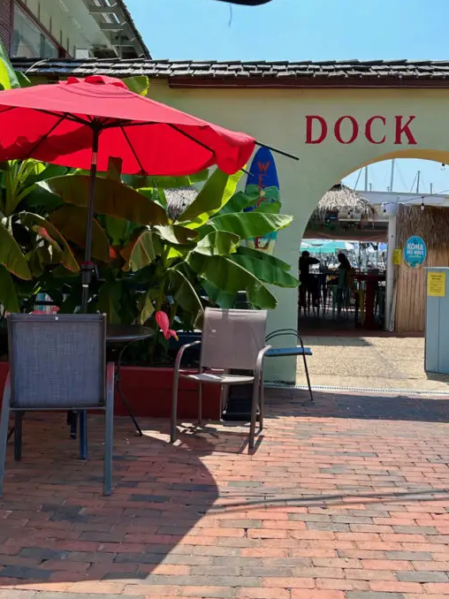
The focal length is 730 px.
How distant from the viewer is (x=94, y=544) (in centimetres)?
393

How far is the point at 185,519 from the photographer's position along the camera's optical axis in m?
4.36

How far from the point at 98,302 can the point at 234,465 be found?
2.34 meters

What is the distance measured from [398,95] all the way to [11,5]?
699 centimetres

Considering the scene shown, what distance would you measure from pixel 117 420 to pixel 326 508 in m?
2.79

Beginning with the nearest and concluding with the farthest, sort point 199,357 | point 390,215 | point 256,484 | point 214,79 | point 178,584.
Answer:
point 178,584 → point 256,484 → point 199,357 → point 214,79 → point 390,215

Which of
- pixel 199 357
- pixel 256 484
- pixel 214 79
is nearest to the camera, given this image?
pixel 256 484

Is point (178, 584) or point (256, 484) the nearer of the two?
point (178, 584)

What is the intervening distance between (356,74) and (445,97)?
118cm

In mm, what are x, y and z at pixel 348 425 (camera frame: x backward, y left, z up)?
(-7091, -1209, -1220)

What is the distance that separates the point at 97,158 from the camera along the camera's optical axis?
21.6ft

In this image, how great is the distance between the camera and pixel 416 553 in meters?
3.92

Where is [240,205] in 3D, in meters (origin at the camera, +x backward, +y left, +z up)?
(-7.80, -0.18, 1.02)

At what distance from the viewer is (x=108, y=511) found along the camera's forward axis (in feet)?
14.5

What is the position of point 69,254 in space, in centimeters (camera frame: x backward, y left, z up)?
(-638, 136, 40)

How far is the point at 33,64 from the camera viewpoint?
9.90m

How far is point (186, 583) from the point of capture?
11.5ft

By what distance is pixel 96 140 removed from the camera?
563 cm

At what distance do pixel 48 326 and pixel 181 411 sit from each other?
99.8 inches

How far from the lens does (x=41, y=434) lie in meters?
6.25

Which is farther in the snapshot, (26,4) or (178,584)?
(26,4)

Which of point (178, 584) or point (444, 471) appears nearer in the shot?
point (178, 584)

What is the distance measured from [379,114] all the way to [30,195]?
15.3 ft
